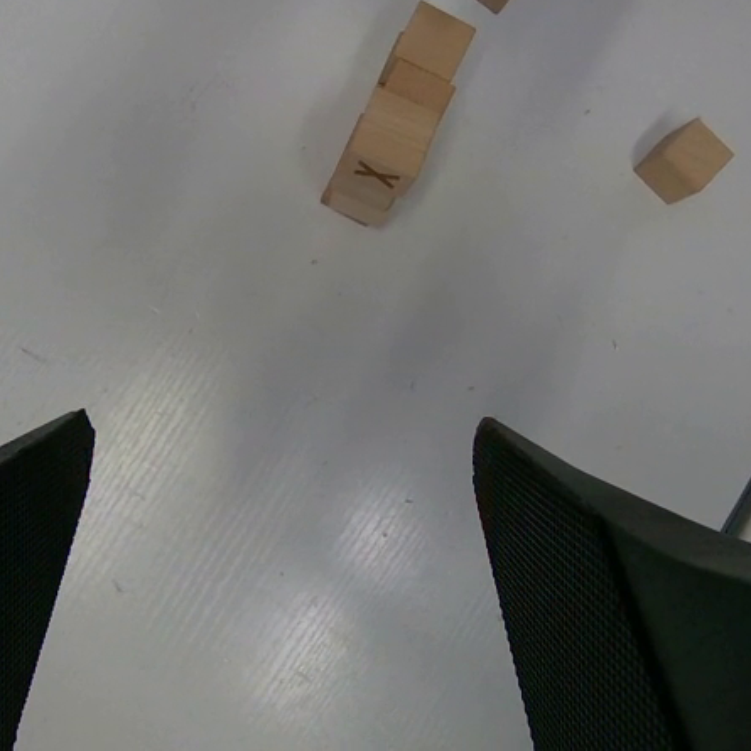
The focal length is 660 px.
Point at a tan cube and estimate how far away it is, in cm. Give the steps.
Pixel: (691, 156)
Opposite edges: (661, 140), (706, 185)
Size in pixels = √((706 - 661)² + (185 - 140)²) = 64 px
Real size ≈ 3.5 cm
Distance = focal length × real size / size in pixels = 660 × 3.5 / 64 = 36.1 cm
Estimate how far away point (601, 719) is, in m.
0.083
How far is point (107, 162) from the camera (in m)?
0.364
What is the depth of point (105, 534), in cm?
35.3
